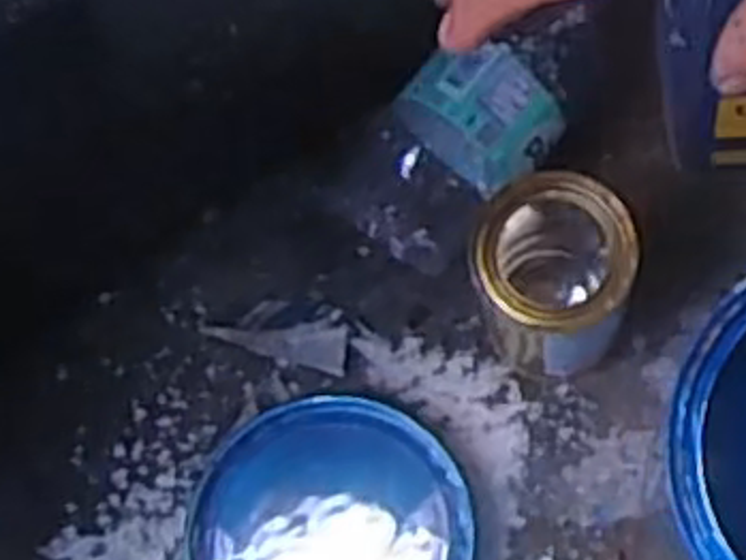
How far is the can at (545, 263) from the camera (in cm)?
64.2
